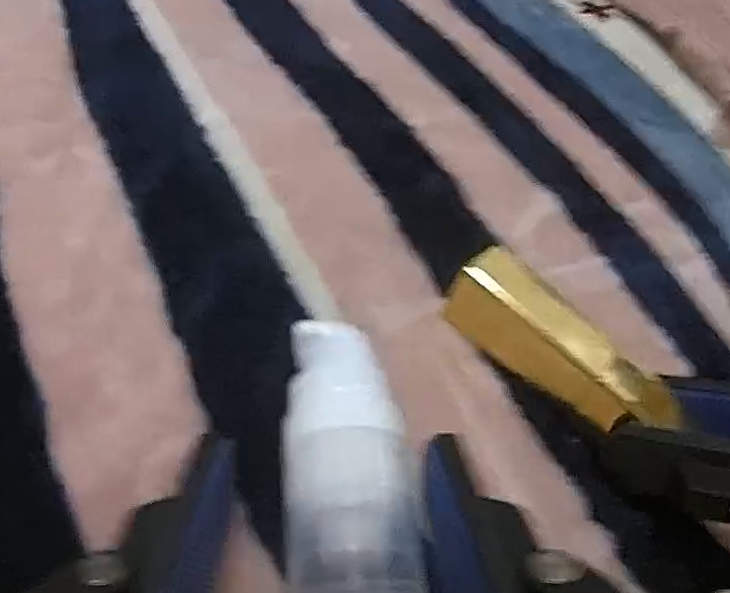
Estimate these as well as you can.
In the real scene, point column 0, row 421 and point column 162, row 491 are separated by 0.037 metres, point to point.
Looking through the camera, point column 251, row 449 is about 0.124 metres away.
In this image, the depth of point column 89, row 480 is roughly 0.109 metres.
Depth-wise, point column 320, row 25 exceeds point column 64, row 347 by 0.125 metres.
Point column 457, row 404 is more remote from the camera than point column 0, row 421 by 0.039 metres.
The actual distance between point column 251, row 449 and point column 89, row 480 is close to 0.034 metres.
